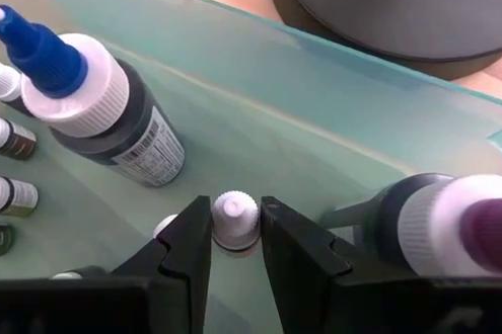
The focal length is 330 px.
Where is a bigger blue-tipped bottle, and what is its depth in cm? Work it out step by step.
Position in the image: (85, 91)
Endpoints: (50, 126), (117, 58)
Size in the image = √((117 − 50)² + (126 − 58)²) = 95 px
True size ≈ 2.6 cm
Depth = focal length × true size ÷ size in the image = 330 × 2.6 ÷ 95 = 9.0 cm
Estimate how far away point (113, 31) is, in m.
0.203
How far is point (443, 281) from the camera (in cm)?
3.6
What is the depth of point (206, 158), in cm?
17.7
